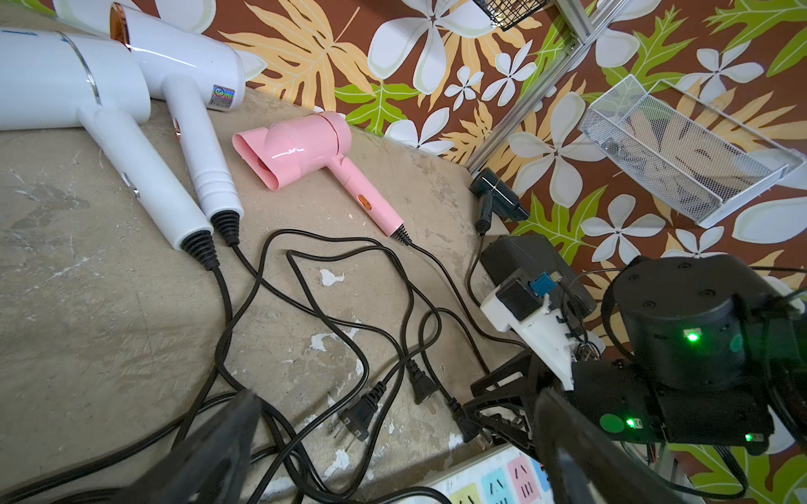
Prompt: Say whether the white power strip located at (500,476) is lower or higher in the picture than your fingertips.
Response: The white power strip located at (500,476) is lower in the picture.

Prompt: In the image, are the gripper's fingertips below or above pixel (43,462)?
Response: In the image, the gripper's fingertips are above pixel (43,462).

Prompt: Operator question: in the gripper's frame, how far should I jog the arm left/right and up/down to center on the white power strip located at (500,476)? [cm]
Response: The alignment correction needed for the white power strip located at (500,476) in the gripper frame is 9.4 centimeters to the right and 21.3 centimeters down.

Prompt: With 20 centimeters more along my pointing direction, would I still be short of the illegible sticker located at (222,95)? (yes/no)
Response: Yes

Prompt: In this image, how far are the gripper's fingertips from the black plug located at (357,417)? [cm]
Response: Around 16.6 centimeters, I'd say.

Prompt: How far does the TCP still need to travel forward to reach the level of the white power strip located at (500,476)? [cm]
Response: I'd say 8.4 centimeters.

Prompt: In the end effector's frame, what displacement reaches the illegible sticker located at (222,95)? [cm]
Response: The gripper should go 21.5 centimeters to the left, 8.8 centimeters up and 32.1 centimeters forward.

